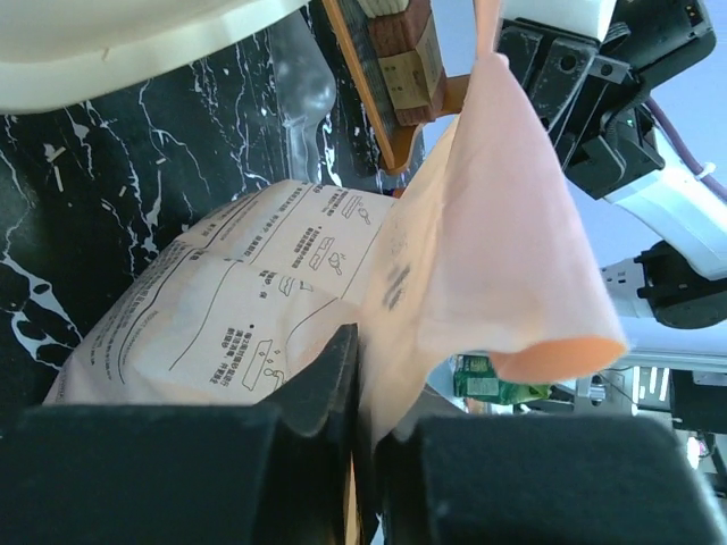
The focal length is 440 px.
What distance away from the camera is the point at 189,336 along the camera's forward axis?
173 millimetres

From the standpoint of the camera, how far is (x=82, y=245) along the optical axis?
22.8 centimetres

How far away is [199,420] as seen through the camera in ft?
0.119

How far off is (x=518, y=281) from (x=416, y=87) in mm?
571

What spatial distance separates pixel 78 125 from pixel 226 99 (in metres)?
0.125

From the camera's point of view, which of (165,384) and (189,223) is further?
(189,223)

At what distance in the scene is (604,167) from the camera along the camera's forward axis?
0.341m

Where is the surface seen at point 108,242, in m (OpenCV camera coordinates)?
(-0.141, -0.019, 0.241)

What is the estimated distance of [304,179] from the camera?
1.419ft

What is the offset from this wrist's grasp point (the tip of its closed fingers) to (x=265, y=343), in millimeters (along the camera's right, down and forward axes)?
(-37, 7, 23)

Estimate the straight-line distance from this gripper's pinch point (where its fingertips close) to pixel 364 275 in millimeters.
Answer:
50

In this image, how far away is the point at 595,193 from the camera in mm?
369

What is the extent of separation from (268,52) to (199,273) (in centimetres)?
26.5

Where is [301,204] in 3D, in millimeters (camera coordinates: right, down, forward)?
(-34, -38, 235)

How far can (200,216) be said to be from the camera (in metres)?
0.305

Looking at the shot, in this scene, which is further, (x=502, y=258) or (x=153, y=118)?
(x=153, y=118)

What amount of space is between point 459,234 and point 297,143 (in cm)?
37.1

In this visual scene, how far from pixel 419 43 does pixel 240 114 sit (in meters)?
0.307

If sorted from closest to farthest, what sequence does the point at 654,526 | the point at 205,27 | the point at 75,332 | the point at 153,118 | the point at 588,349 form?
the point at 654,526 < the point at 588,349 < the point at 205,27 < the point at 75,332 < the point at 153,118

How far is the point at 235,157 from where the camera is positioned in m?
0.339

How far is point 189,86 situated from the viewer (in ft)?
0.967

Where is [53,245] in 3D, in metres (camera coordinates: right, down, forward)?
(-0.152, -0.015, 0.215)

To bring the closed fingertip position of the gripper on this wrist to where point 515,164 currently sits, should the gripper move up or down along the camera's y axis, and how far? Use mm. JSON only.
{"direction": "up", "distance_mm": 39}

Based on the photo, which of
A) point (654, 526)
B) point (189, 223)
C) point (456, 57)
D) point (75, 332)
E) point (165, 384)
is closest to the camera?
point (654, 526)

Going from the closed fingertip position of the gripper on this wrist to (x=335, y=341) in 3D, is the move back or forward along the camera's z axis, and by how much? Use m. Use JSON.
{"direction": "back", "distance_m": 0.027}

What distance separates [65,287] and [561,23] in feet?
0.957

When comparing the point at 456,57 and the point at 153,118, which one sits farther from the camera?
the point at 456,57
